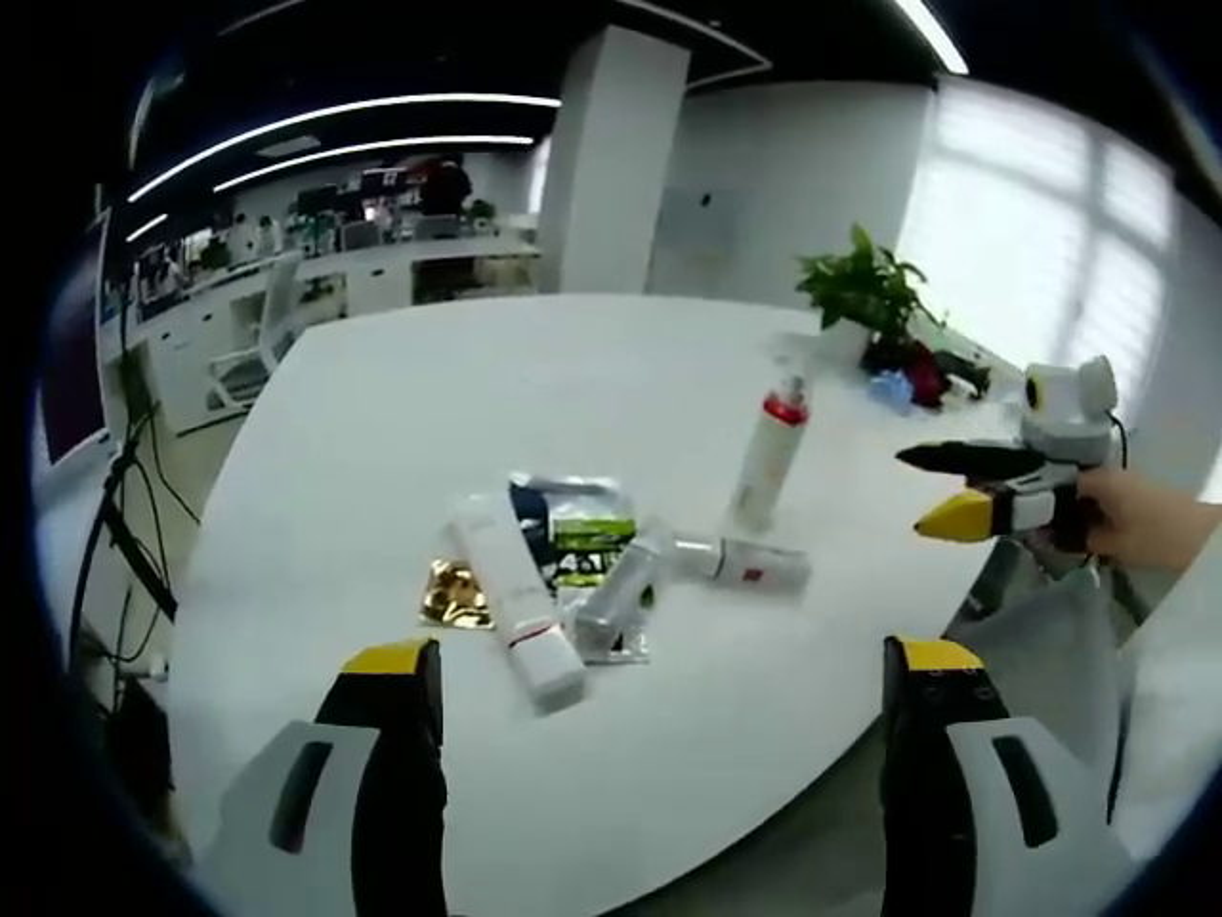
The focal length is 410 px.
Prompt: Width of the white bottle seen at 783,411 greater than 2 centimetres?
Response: yes

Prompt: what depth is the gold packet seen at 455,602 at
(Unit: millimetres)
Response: 268

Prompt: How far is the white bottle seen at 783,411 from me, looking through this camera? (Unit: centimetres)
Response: 32.7

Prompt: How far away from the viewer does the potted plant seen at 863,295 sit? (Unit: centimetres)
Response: 81.4

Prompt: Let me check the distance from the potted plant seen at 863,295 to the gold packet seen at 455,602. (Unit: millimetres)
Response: 1006

